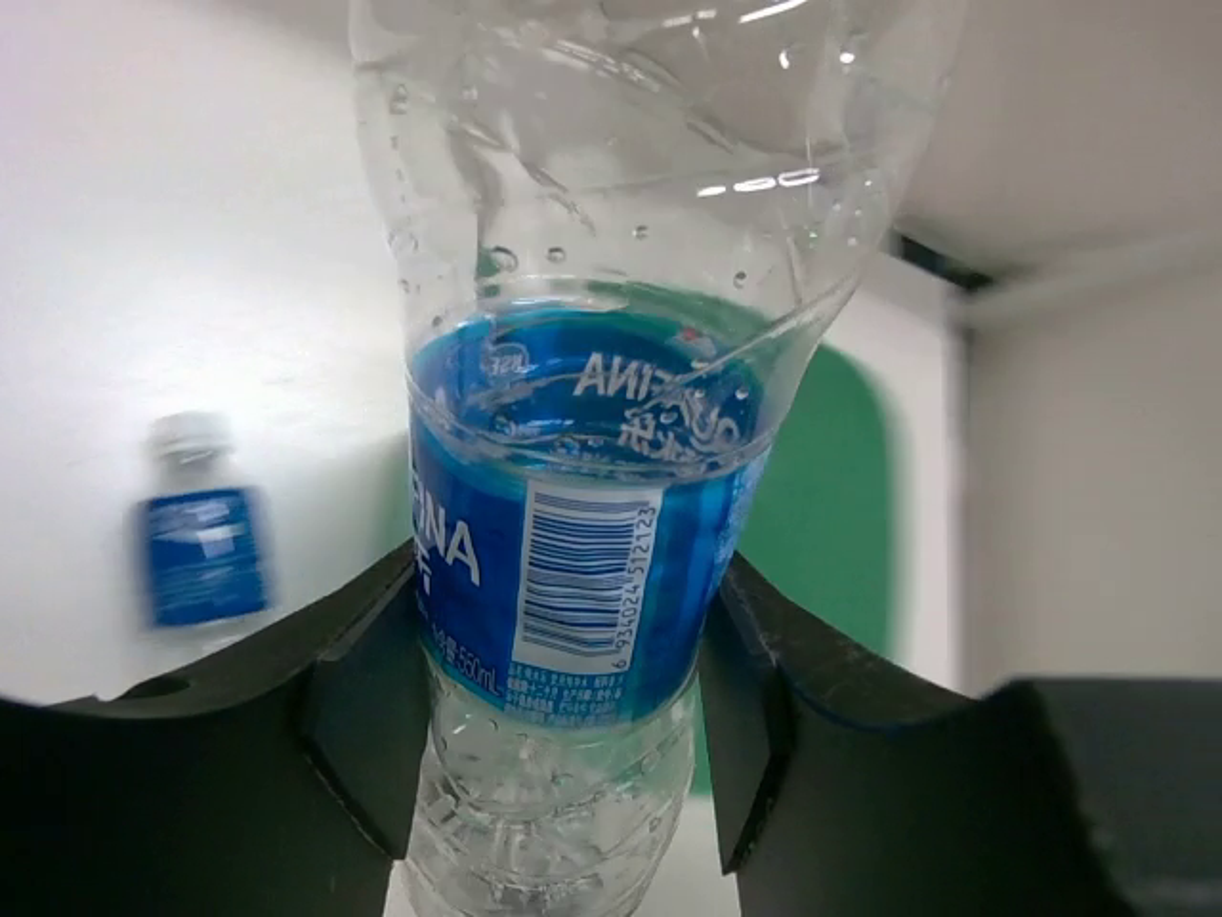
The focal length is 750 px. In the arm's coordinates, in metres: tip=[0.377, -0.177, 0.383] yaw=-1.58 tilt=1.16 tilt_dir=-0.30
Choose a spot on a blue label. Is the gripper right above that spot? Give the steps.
Blue label: pixel (201, 545)
Spot straight below the gripper: (271, 586)
Offset right in the image: about -0.037 m
Offset up in the image: about 0.021 m
Image right, in the arm's axes = (cos(yaw), sin(yaw)) = (cos(-1.58), sin(-1.58)) = (-0.009, -1.000)
Image up, in the arm's axes = (-sin(yaw), cos(yaw)) = (1.000, -0.009)
Move = offset right * image right + offset up * image up = -0.037 * (-0.009, -1.000) + 0.021 * (1.000, -0.009) = (0.021, 0.037) m
Target = tip + move = (0.377, -0.177) + (0.021, 0.037) = (0.398, -0.140) m
Length of the move = sqrt(0.021^2 + 0.037^2) = 0.043 m
Lined up (within 0.02 m)? 0.043 >= 0.02, so no
